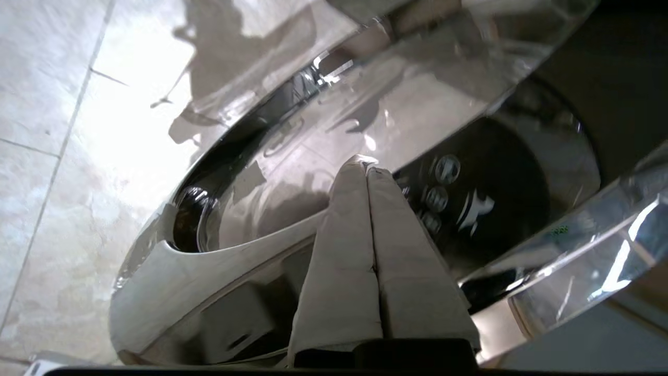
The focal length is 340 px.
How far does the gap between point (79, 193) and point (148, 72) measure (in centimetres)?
33.3

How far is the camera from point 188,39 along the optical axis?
2.640ft

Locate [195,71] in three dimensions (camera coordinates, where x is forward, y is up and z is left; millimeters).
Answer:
(829, 288, 331)

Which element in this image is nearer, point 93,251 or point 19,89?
point 19,89

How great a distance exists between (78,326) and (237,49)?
842 mm

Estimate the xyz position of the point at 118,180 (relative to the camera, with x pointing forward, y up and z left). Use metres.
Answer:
(0.834, 0.023, 0.522)

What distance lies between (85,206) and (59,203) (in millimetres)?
51

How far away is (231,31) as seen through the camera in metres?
0.826

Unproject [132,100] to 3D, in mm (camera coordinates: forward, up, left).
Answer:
(800, 211, 468)

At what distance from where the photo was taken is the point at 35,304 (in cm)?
84.8

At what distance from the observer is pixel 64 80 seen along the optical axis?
745 mm

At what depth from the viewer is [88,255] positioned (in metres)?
0.858

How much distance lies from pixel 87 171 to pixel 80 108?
144 millimetres

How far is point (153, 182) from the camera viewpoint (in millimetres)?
865

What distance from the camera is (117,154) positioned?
2.686ft

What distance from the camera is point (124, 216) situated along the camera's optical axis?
863mm

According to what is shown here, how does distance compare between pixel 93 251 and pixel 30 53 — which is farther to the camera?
pixel 93 251

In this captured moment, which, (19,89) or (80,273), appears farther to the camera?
(80,273)

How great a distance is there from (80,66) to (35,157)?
22.9 cm

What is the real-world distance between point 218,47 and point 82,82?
0.309 meters

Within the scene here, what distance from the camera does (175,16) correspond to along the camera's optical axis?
0.785m
